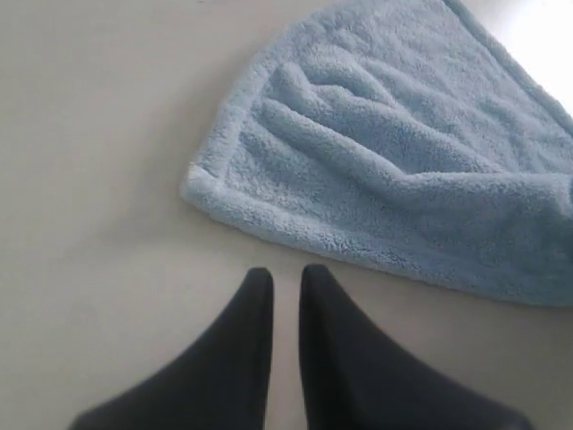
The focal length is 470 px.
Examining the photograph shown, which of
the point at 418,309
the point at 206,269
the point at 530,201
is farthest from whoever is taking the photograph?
the point at 530,201

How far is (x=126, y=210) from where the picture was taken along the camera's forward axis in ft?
0.779

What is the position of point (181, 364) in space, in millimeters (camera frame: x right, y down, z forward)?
(-16, 23, 73)

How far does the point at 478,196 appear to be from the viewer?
0.986 feet

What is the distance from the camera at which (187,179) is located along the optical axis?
0.815 ft

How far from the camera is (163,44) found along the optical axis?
28.8cm

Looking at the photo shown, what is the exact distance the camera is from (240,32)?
0.316 metres

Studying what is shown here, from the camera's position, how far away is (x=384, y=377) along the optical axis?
6.9cm

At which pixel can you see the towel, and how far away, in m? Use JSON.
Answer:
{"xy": [395, 169], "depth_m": 0.291}

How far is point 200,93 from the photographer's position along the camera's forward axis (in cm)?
28.3

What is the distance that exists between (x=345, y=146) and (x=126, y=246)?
0.453ft

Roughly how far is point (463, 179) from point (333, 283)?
0.736 feet

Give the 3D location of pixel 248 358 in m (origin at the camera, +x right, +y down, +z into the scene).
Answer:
(-0.006, 0.022, 0.075)

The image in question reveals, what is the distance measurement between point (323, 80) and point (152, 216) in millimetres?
155

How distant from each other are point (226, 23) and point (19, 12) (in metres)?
0.121

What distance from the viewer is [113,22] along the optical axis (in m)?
0.282

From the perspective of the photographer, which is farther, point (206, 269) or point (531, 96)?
point (531, 96)

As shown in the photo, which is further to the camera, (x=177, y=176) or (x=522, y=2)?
(x=522, y=2)
